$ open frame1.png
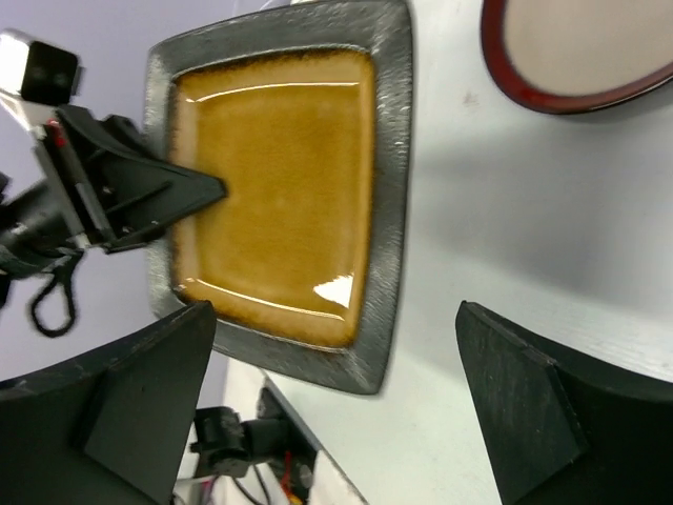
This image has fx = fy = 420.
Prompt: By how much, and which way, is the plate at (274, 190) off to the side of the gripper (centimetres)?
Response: 3.5 centimeters to the left

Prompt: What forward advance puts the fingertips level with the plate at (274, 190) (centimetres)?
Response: 10.4 centimeters

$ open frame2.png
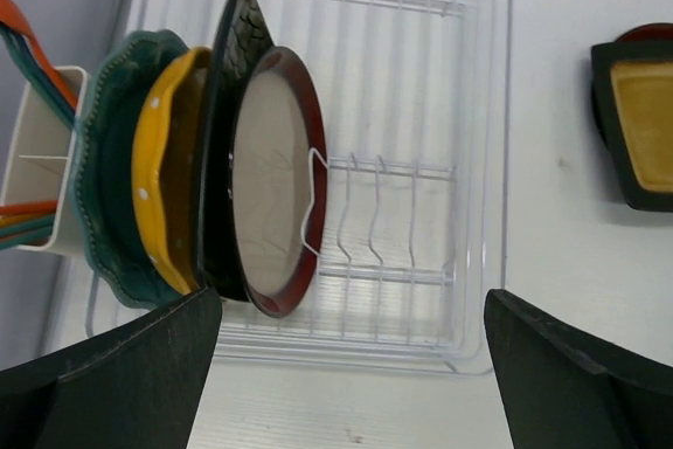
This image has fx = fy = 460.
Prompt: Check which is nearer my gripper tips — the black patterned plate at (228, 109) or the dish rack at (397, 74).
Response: the black patterned plate

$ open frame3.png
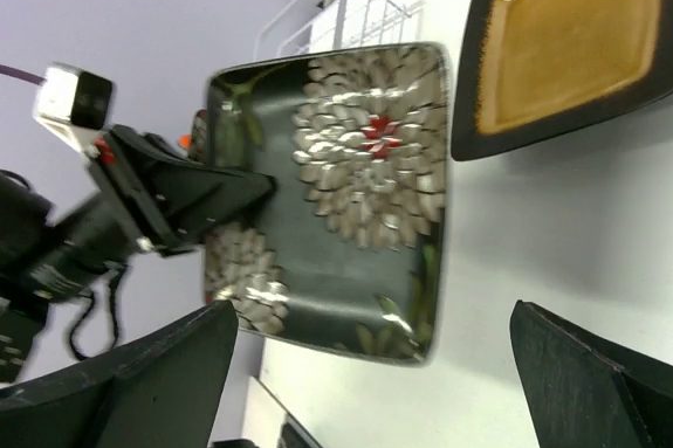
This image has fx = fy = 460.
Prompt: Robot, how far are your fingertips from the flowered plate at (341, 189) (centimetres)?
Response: 16.1 centimeters

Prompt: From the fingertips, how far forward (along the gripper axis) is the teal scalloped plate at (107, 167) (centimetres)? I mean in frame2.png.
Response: 12.7 centimeters

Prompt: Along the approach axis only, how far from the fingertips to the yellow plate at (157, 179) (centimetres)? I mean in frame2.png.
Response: 11.0 centimeters

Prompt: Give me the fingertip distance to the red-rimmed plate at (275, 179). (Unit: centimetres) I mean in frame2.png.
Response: 24.1 centimeters

